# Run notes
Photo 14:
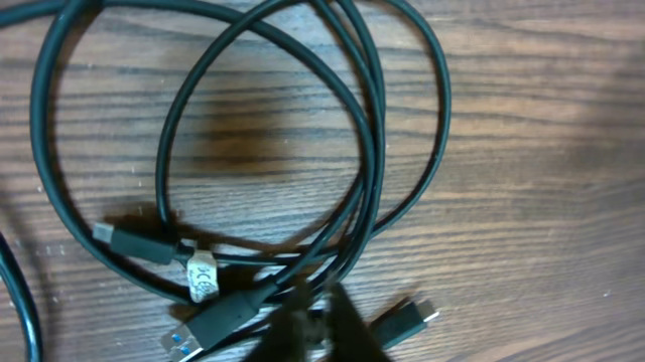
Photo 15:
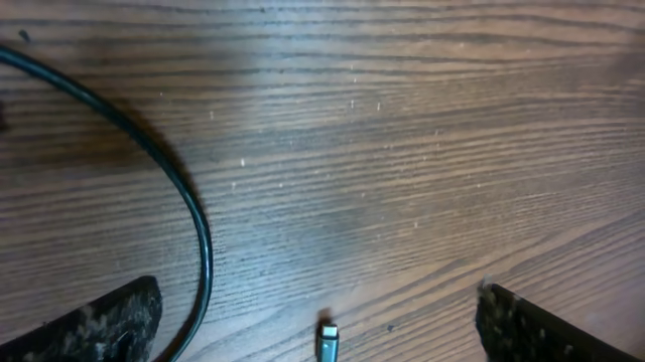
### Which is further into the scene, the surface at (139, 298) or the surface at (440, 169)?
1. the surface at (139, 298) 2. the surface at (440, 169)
2

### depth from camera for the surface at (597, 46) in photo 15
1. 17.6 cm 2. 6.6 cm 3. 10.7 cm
1

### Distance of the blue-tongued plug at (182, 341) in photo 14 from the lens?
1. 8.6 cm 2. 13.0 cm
2

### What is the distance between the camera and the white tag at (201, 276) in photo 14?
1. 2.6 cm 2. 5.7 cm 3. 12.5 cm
3

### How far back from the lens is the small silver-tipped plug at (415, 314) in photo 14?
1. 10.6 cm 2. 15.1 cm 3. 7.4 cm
2

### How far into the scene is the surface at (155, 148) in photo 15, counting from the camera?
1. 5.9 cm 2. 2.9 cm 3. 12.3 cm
3

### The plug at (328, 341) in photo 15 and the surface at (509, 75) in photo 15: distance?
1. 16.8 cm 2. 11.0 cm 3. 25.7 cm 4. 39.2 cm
1

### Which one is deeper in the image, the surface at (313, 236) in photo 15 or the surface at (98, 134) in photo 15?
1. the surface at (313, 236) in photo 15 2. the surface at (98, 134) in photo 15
1

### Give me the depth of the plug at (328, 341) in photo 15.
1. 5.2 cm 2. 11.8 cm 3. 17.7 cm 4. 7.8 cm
3

